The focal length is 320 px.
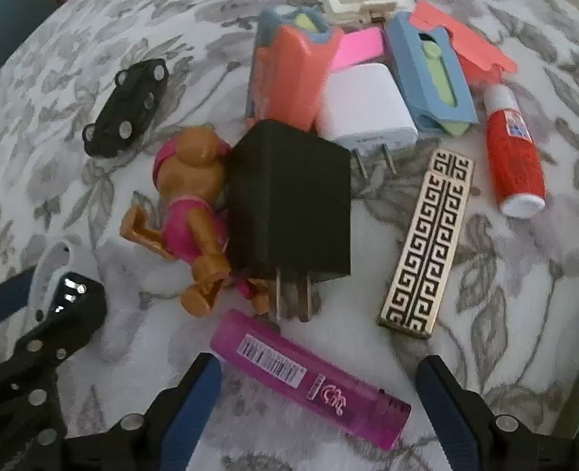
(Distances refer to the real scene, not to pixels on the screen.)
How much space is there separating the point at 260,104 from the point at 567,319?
0.166 meters

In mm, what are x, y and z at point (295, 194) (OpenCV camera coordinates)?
(2, -13, 105)

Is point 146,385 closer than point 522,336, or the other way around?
point 522,336

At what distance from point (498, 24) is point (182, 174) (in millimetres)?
251

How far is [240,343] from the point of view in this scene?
115 millimetres

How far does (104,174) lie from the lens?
6.89 inches

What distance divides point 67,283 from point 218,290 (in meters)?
0.077

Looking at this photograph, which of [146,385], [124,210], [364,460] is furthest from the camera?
[124,210]

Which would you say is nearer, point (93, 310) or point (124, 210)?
point (93, 310)

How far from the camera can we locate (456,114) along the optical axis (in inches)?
5.11

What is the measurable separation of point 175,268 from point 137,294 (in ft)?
0.080

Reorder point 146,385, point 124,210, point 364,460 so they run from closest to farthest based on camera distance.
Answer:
point 364,460 → point 146,385 → point 124,210

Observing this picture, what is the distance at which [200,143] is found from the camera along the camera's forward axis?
0.117 meters

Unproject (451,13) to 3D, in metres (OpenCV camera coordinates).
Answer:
(0.116, -0.174, 0.180)

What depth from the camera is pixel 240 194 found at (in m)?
0.110

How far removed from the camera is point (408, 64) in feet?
0.435

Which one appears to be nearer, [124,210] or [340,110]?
[340,110]

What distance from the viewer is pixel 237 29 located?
206 millimetres

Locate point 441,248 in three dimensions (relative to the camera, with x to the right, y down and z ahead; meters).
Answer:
(0.056, 0.004, 0.110)

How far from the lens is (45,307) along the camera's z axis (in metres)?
0.113

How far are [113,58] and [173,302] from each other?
0.242 m

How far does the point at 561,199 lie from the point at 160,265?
20.4cm

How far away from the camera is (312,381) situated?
0.346 feet
